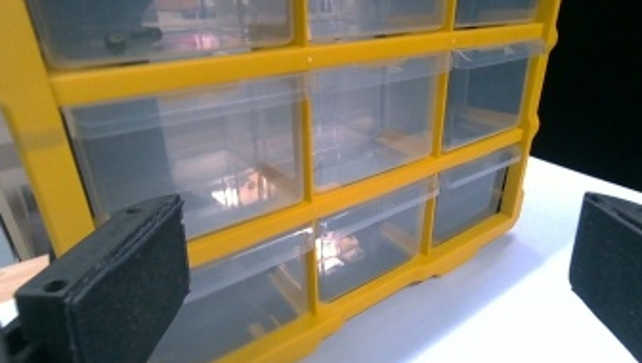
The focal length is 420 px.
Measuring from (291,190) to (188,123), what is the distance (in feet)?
0.259

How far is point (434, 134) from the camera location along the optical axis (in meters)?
0.323

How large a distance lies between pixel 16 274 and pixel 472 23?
1.603 feet

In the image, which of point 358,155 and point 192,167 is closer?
point 192,167

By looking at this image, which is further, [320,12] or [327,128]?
[327,128]

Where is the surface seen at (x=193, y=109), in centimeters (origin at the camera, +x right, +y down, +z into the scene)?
(-5.8, -3.3, 19.3)

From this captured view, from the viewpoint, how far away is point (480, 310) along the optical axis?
0.340 meters

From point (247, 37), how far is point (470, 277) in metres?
0.292

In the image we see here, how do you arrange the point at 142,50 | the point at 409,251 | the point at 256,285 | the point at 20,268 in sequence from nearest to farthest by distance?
the point at 142,50
the point at 256,285
the point at 409,251
the point at 20,268

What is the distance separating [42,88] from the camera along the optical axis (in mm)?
156

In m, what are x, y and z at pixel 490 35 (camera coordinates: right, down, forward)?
(0.130, -0.112, 0.314)

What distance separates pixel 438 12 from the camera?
0.919ft

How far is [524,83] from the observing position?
0.374 metres

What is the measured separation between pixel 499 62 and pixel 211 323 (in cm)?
28.1

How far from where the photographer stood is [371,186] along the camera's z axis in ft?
0.968

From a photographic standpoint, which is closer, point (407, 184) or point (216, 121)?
point (216, 121)

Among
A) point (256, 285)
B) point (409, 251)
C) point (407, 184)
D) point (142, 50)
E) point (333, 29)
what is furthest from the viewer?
point (409, 251)

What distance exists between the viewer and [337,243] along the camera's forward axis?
0.994 ft

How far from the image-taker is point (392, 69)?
261 millimetres

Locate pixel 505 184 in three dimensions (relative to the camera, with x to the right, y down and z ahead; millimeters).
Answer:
(189, 3, 419)

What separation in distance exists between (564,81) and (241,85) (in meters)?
1.191

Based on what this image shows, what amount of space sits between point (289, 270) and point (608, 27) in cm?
113.1

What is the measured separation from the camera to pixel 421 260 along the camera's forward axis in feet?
1.198
